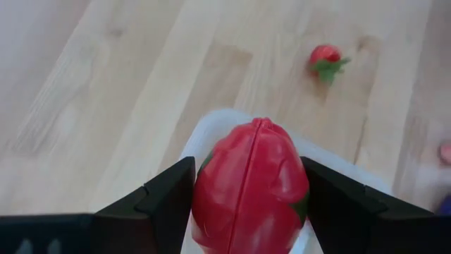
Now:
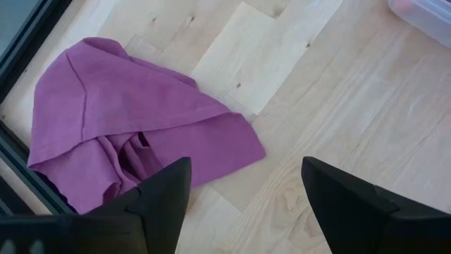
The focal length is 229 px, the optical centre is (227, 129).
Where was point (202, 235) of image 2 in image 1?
out of view
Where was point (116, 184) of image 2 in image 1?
out of view
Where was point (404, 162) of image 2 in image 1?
out of view
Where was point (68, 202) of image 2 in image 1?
out of view
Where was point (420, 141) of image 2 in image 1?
out of view
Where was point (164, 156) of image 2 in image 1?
out of view
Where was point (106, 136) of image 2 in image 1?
out of view
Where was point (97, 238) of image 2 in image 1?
on the gripper
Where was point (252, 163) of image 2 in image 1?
out of view
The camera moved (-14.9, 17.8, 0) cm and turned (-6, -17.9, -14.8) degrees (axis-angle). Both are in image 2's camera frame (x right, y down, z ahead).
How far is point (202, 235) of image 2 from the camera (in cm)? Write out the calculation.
Match in image 1: out of view, so can't triangulate
Depth by eye ≈ 24.3 cm
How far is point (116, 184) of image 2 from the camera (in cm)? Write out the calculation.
Match in image 1: out of view, so can't triangulate
Depth by eye ≈ 21.1 cm
